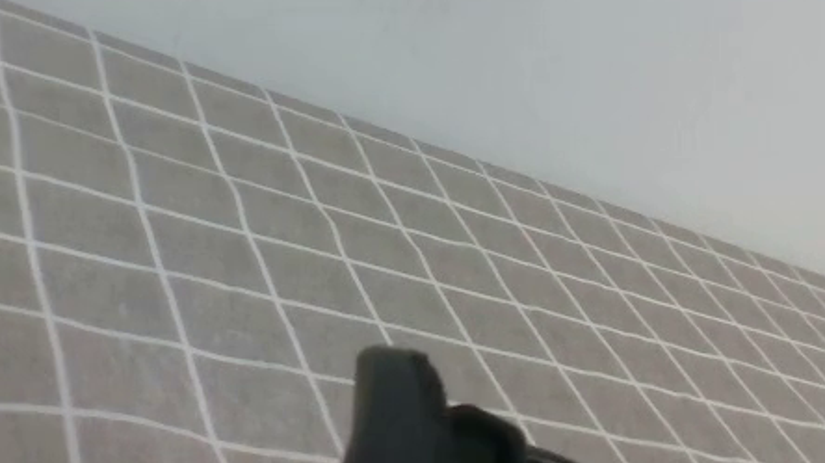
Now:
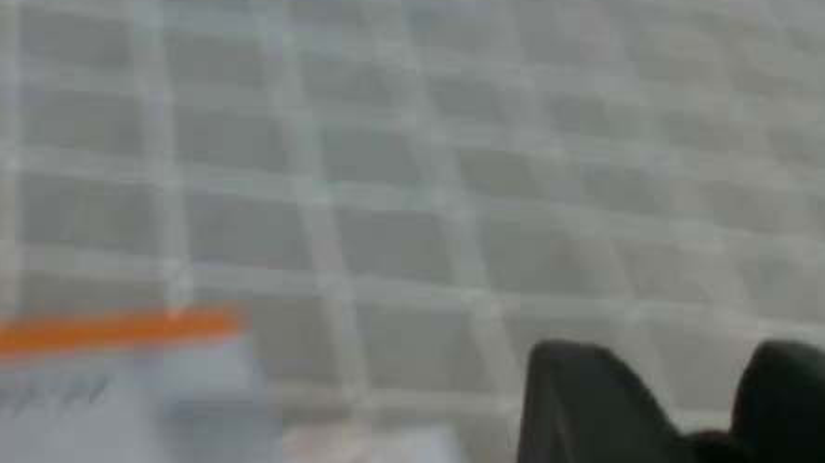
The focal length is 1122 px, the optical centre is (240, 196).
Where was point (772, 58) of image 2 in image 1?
[305, 213]
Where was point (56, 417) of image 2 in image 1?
out of view
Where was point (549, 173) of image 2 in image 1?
[36, 279]
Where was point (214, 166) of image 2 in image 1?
out of view
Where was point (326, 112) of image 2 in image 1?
out of view
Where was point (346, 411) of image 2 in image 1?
out of view
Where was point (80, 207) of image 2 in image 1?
out of view
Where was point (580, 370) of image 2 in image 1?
on the gripper
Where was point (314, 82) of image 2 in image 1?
out of view
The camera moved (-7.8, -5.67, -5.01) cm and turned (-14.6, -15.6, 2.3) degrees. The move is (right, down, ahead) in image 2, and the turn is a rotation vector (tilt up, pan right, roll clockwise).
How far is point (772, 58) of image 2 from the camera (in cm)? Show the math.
Match in image 1: (305, 213)
Lens distortion: small
With the camera's turn undone = (305, 213) rotated by (14.6, 15.6, -2.3) degrees = (628, -97)
Parallax in y = -97 - 58 = -155 px
Pixels from centre = -97 - 196 = -293 px
Depth = (focal length * move down - pixels from centre * move ahead) / parallax = (1122 * (-5.67) - (-293) * (-5.01)) / (-155) = (-6361.74 - 1467.93) / (-155) = -7829.67 / (-155) = 50.5 cm
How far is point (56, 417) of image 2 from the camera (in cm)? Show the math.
Match in image 1: out of view, so can't triangulate
Depth by eye ≈ 22.5 cm
